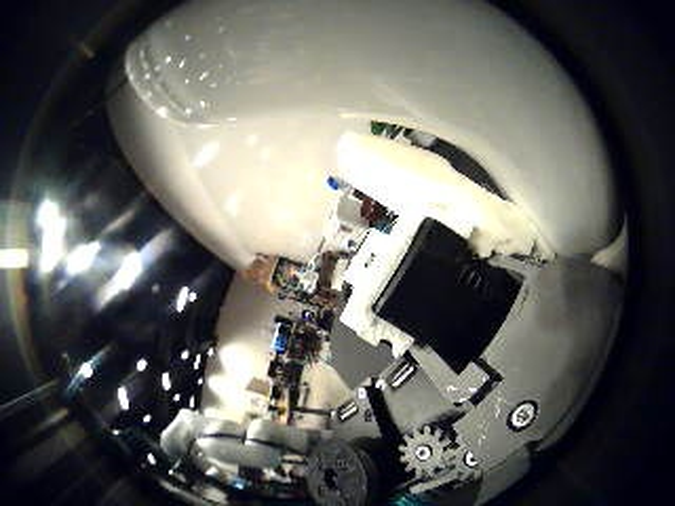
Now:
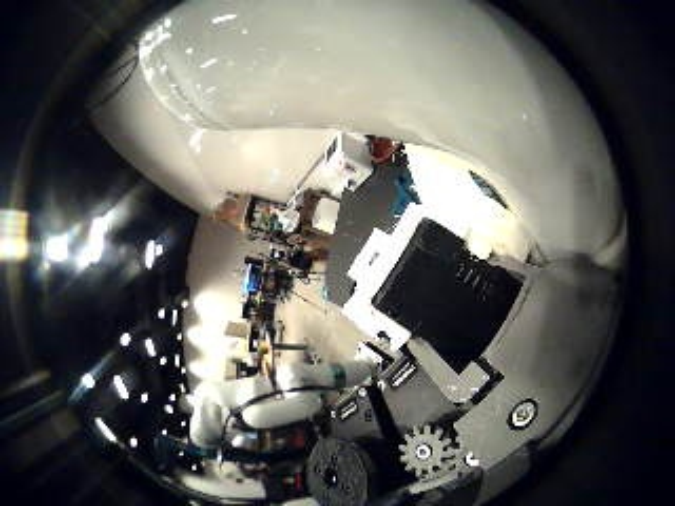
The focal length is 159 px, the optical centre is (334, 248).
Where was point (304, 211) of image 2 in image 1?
[323, 272]
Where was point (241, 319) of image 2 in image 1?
[266, 377]
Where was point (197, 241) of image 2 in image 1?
[231, 295]
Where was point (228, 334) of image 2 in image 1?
[251, 389]
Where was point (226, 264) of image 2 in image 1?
[259, 322]
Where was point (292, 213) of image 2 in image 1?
[312, 275]
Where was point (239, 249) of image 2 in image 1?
[272, 309]
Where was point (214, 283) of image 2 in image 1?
[244, 338]
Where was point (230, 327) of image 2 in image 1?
[254, 383]
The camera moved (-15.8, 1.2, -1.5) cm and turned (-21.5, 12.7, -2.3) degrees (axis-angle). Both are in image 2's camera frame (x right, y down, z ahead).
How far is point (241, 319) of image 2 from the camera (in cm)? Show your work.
Match in image 1: (266, 377)
Lens distortion: too large to triangulate
Estimated depth ≈ 476.5 cm
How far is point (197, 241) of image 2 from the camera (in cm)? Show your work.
Match in image 1: (231, 295)
Lens distortion: too large to triangulate
Estimated depth ≈ 465.2 cm
